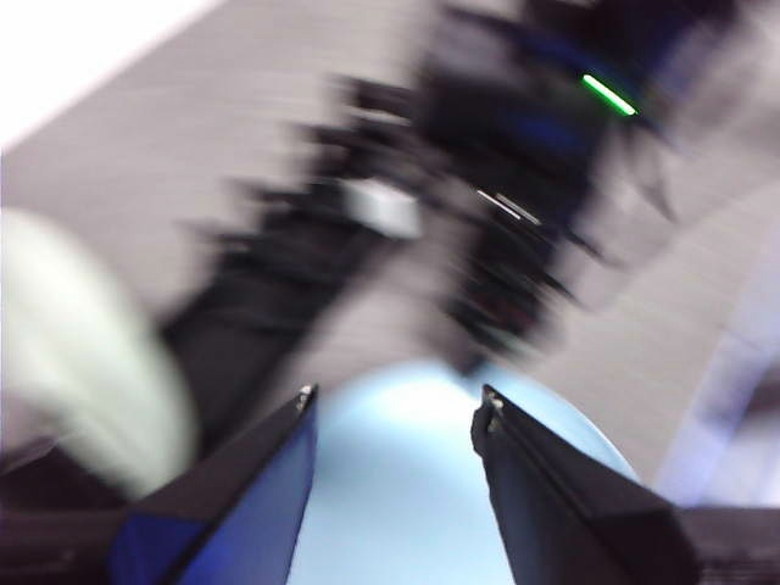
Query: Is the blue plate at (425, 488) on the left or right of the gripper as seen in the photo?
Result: right
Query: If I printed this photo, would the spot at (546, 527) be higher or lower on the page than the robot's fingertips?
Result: lower
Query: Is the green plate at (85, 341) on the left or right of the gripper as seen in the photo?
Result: left
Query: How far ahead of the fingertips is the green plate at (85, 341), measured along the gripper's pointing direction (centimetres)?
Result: approximately 19.6 cm
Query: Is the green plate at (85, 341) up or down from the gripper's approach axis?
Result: down
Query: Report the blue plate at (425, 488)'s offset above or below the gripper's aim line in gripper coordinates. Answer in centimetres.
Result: 16.4 cm down
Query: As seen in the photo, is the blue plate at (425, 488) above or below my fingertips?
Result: below
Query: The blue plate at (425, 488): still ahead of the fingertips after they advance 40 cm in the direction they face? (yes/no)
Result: no
